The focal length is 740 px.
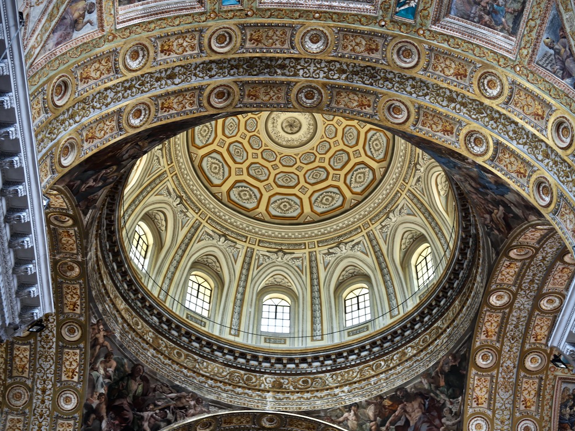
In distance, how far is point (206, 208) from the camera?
2559 centimetres

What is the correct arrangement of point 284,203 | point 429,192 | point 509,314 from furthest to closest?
point 284,203 > point 429,192 > point 509,314

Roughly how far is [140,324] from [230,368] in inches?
120

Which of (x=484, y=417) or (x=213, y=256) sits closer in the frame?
(x=484, y=417)

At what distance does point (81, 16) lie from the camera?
42.0 ft

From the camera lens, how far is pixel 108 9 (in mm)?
13114

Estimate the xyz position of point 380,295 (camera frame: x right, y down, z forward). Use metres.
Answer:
(3.01, 2.58, 23.89)

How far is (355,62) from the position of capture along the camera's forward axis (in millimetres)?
15223

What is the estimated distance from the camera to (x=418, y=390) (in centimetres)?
2078

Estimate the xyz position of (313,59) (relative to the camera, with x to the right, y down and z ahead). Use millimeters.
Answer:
(543, -3262, 15344)

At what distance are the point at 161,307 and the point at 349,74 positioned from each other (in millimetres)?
9683

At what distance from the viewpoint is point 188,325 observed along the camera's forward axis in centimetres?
2197

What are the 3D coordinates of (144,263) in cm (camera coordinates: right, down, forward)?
(-447, 149, 2310)

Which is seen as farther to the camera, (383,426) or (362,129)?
(362,129)

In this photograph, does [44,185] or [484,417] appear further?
[484,417]

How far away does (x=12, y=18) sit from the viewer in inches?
386

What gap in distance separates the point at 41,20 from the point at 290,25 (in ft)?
16.2

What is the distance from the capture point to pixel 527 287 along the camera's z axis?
18790 millimetres

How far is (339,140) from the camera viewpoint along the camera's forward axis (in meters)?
26.3

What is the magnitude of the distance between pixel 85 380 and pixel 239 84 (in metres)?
9.25

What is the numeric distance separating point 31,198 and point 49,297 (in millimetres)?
1918

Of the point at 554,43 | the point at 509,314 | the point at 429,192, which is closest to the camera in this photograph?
the point at 554,43

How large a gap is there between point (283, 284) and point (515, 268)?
9442 mm
